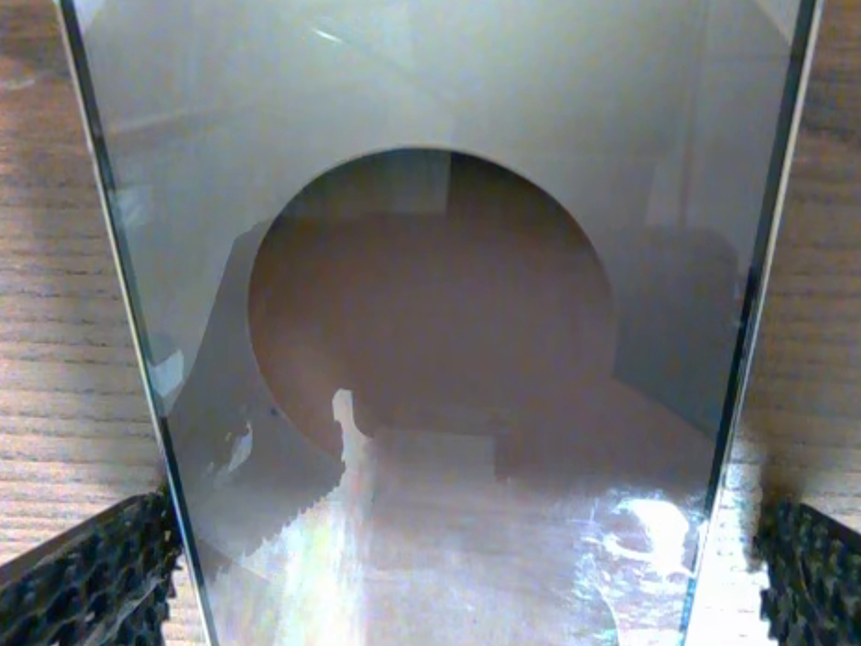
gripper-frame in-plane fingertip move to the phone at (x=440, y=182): 0 inches to the left; 2 inches up.
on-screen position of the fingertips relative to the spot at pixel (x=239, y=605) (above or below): Above.
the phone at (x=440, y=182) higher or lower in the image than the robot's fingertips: Higher.
